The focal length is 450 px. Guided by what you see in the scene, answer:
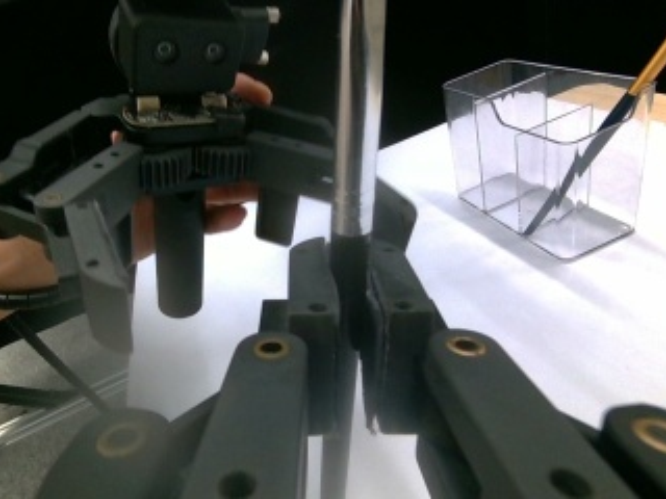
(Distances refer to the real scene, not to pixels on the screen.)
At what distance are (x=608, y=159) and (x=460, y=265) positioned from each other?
4.33 inches

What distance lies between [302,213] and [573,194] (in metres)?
0.250

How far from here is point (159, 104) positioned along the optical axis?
0.596ft

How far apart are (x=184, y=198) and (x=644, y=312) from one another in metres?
0.252

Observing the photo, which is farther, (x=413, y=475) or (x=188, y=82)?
(x=413, y=475)

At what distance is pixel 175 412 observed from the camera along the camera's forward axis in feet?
0.932

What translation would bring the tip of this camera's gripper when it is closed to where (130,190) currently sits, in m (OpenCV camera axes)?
(-0.075, -0.030, 0.046)

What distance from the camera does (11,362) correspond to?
1.629 meters

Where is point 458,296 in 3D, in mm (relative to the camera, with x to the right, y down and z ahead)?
(83, 31, 306)

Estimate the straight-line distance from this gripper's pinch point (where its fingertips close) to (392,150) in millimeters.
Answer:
438

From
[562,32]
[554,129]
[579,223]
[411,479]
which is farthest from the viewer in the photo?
[562,32]

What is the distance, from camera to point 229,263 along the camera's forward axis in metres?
0.420

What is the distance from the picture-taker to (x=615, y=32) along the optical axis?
0.999 meters

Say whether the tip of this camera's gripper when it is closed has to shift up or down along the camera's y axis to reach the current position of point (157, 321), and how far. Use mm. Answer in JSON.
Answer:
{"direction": "down", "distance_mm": 53}

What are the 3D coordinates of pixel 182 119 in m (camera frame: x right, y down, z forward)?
(-0.060, -0.052, 0.176)

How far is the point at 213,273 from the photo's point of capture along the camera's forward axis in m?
0.412

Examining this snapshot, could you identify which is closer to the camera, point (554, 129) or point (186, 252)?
point (186, 252)

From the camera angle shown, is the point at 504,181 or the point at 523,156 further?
the point at 504,181

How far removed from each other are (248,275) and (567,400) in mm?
257

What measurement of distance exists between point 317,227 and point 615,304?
0.244 metres

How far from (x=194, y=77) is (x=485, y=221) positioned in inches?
10.18

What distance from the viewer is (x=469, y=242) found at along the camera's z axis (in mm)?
350

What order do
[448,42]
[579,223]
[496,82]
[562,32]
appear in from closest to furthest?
1. [579,223]
2. [496,82]
3. [448,42]
4. [562,32]

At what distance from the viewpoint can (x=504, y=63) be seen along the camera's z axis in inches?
13.86

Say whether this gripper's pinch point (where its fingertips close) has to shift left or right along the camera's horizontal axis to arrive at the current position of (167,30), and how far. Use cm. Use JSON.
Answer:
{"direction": "left", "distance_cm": 6.4}

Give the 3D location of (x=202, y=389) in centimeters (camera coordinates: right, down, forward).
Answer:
(-8.7, 9.4, 29.5)

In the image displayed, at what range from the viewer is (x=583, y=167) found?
273 mm
